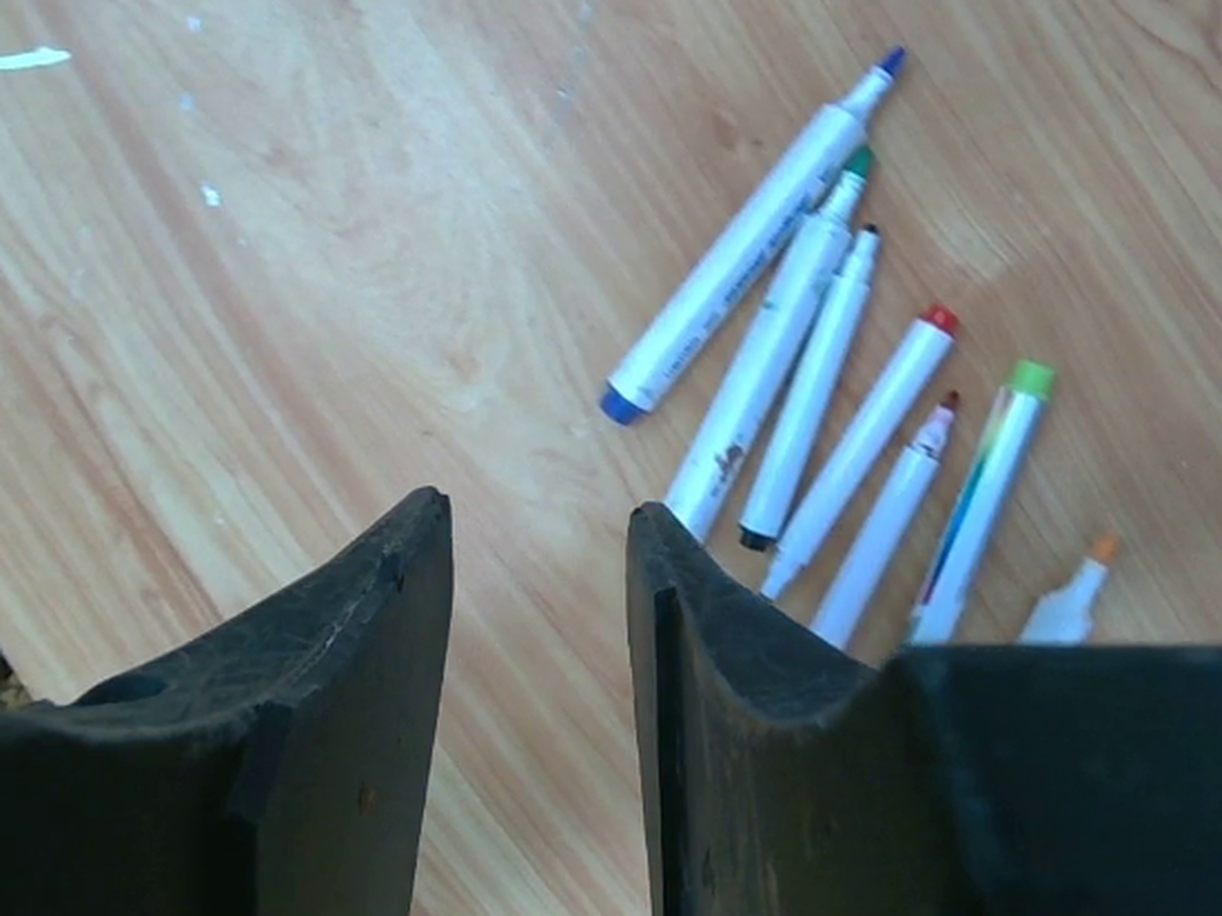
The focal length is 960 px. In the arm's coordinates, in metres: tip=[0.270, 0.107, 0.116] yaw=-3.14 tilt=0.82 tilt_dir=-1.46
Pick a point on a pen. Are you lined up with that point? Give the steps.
Pen: pixel (761, 227)
Going straight down, the gripper lands at: (602, 450)
Error right in the image ≈ 0.040 m
Error up in the image ≈ 0.056 m
Image right, in the arm's axes = (cos(yaw), sin(yaw)) = (cos(-3.14), sin(-3.14)) = (-1.000, -0.002)
Image up, in the arm's axes = (-sin(yaw), cos(yaw)) = (0.002, -1.000)
Move = error right × image right + error up × image up = 0.040 × (-1.000, -0.002) + 0.056 × (0.002, -1.000) = (-0.040, -0.056) m
New position = tip + move = (0.270, 0.107) + (-0.040, -0.056) = (0.230, 0.051) m
Distance to move = √((-0.040)² + (-0.056)²) = 0.069 m
Lined up (within 0.02 m)? 0.069 ≥ 0.02, so no
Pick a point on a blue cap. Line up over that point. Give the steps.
Blue cap: pixel (619, 409)
Going straight down, the gripper lands at: (602, 450)
Error right in the image ≈ 0.006 m
Error up in the image ≈ 0.012 m
Image right, in the arm's axes = (cos(yaw), sin(yaw)) = (cos(-3.14), sin(-3.14)) = (-1.000, -0.002)
Image up, in the arm's axes = (-sin(yaw), cos(yaw)) = (0.002, -1.000)
Move = error right × image right + error up × image up = 0.006 × (-1.000, -0.002) + 0.012 × (0.002, -1.000) = (-0.006, -0.012) m
New position = tip + move = (0.270, 0.107) + (-0.006, -0.012) = (0.264, 0.095) m
Distance to move = √((-0.006)² + (-0.012)²) = 0.013 m
Already lined up (within 0.02 m)? 0.013 < 0.02, so yes
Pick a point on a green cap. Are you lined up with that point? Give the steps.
Green cap: pixel (1030, 382)
Going straight down, the gripper lands at: (602, 450)
Error right in the image ≈ 0.103 m
Error up in the image ≈ 0.019 m
Image right, in the arm's axes = (cos(yaw), sin(yaw)) = (cos(-3.14), sin(-3.14)) = (-1.000, -0.002)
Image up, in the arm's axes = (-sin(yaw), cos(yaw)) = (0.002, -1.000)
Move = error right × image right + error up × image up = 0.103 × (-1.000, -0.002) + 0.019 × (0.002, -1.000) = (-0.103, -0.019) m
New position = tip + move = (0.270, 0.107) + (-0.103, -0.019) = (0.167, 0.088) m
Distance to move = √((-0.103)² + (-0.019)²) = 0.105 m
Lined up (within 0.02 m)? 0.105 ≥ 0.02, so no
